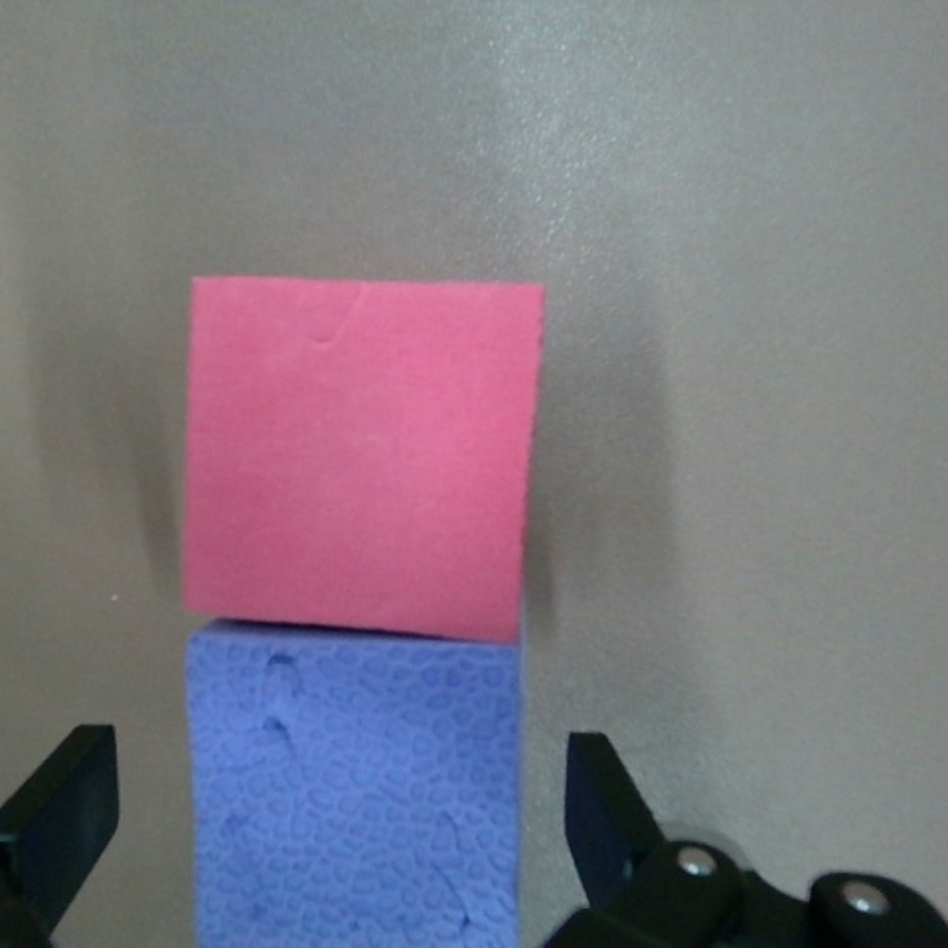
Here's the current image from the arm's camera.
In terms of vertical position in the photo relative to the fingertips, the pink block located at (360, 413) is further up.
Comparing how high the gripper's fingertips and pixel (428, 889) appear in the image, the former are higher.
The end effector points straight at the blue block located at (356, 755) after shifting 0.2 inches right and 0.7 inches up.
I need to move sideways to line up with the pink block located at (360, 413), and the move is 0.2 inches right.
